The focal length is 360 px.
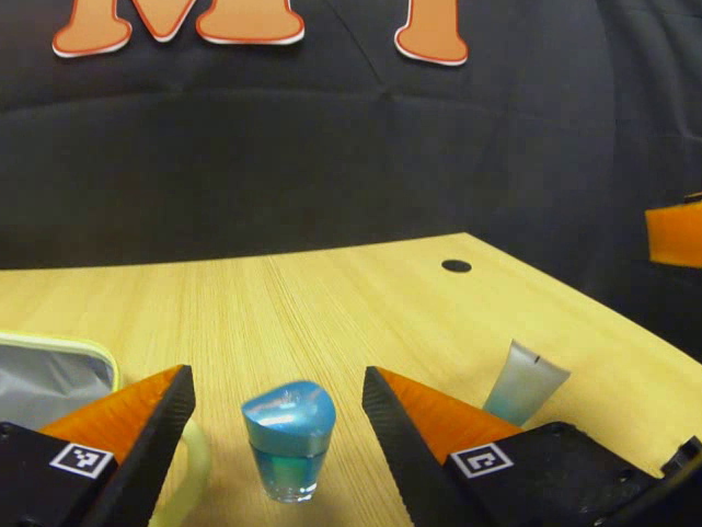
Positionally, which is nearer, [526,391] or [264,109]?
[526,391]

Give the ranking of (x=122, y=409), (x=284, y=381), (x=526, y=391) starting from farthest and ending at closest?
1. (x=284, y=381)
2. (x=526, y=391)
3. (x=122, y=409)

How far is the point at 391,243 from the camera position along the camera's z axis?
738 mm

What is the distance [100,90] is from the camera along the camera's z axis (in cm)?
36.3

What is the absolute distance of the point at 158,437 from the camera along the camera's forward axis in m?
0.090

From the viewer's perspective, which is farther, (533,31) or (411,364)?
(533,31)

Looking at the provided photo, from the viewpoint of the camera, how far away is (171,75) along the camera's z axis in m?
0.407

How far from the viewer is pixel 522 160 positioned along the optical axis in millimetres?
748

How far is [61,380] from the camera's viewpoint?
0.807ft

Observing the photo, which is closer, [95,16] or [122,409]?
[122,409]

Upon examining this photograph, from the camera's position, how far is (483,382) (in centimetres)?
36.4

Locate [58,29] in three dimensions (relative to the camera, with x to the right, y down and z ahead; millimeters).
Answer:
(-433, -408, 274)

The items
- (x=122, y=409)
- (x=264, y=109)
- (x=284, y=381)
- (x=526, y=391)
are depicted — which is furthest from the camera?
(x=264, y=109)

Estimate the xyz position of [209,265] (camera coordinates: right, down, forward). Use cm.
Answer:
(-24.9, 0.8, 58.5)

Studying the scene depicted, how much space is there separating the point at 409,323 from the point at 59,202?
1.956 ft

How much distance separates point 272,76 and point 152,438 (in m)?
0.562

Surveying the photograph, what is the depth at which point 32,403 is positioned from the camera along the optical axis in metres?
0.217

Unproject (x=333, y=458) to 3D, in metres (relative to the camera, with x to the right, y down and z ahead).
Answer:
(-0.005, 0.193, 0.262)

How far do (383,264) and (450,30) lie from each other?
547 millimetres

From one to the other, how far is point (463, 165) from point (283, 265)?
442 millimetres

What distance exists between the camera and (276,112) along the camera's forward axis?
506 millimetres

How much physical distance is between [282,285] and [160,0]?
56.3 cm

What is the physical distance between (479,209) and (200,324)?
0.642 meters
